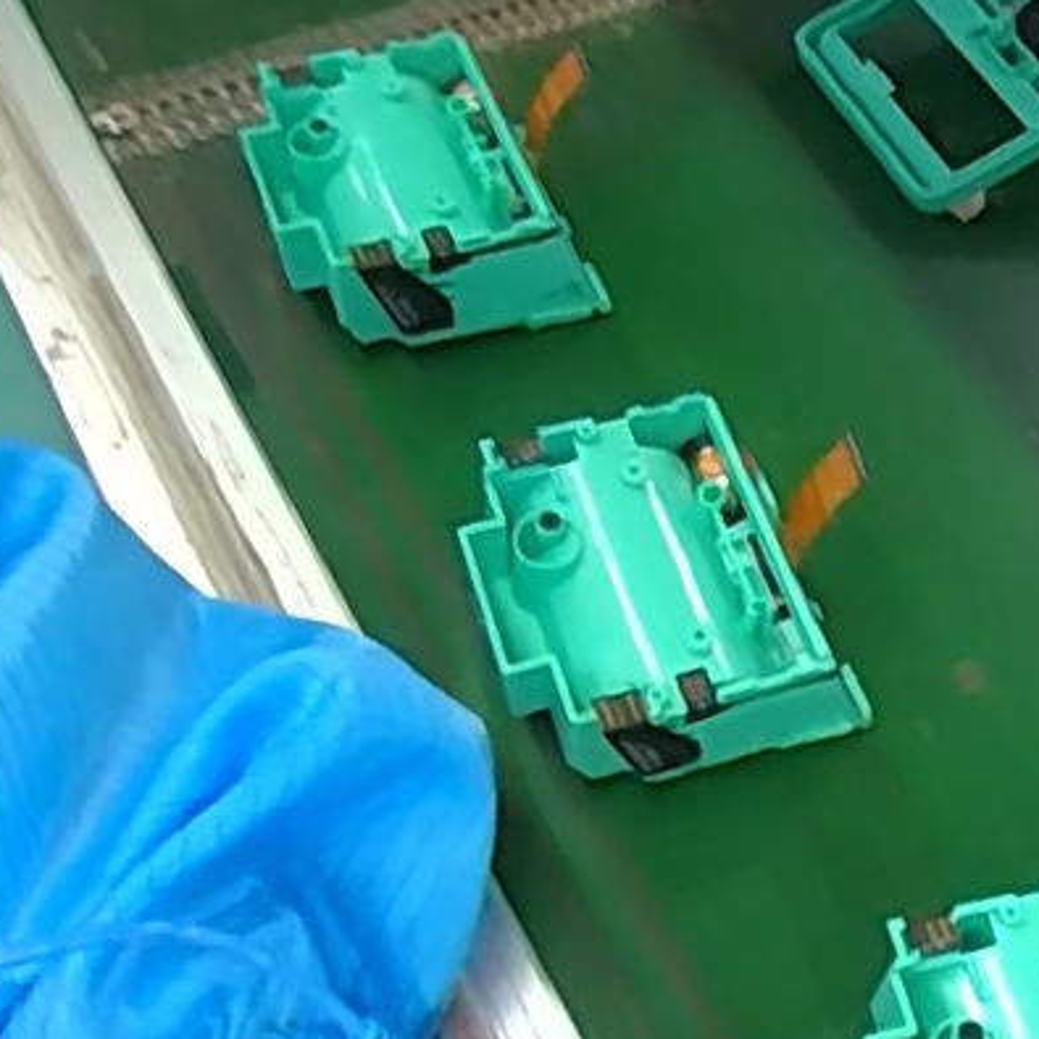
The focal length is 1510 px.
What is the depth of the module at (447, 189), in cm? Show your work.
Endpoints: (352, 49), (456, 342)
Physical size ≈ 8.1 cm
Size in the image = √((456 − 352)² + (342 − 49)²) = 311 px
Depth = focal length × physical size / size in the image = 1510 × 8.1 / 311 = 39.3 cm
